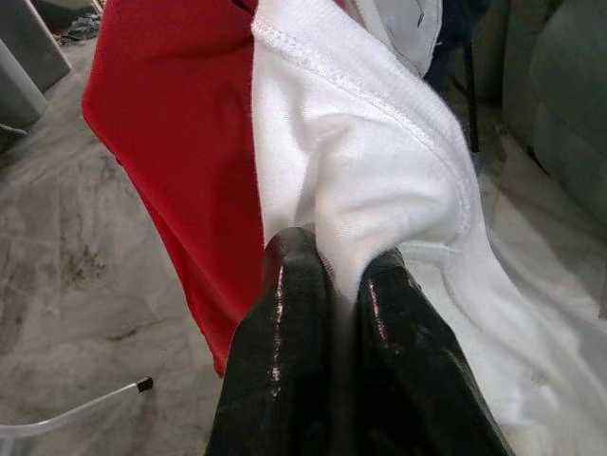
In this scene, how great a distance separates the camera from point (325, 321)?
0.061 meters

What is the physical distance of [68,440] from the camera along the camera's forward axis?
802 mm

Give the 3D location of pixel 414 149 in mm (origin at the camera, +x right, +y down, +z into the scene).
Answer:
(27, -19, 95)

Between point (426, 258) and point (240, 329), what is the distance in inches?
2.49

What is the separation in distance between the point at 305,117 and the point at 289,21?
0.075 feet

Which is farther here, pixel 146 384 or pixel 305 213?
pixel 146 384

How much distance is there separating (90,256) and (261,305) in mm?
1251

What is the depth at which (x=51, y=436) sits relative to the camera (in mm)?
814

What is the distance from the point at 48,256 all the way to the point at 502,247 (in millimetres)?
1284

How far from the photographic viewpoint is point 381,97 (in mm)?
94

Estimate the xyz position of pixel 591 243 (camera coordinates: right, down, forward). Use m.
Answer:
(0.622, 0.035, 0.826)

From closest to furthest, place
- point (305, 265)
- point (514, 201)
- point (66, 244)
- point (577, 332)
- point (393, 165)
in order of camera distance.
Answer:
point (305, 265)
point (393, 165)
point (577, 332)
point (514, 201)
point (66, 244)

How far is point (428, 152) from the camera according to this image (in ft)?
0.320

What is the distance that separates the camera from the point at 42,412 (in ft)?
2.787

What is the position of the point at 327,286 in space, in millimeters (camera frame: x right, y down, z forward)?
(4, 11, 71)

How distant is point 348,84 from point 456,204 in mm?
43

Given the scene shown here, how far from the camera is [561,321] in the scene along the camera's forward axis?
744mm

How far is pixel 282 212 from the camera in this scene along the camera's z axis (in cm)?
10.6

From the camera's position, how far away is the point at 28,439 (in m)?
0.821

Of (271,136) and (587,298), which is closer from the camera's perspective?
(271,136)

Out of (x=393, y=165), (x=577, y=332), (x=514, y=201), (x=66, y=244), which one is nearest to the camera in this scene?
(x=393, y=165)

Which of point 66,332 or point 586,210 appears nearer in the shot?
point 586,210

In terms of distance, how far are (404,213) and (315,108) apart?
3.5 cm
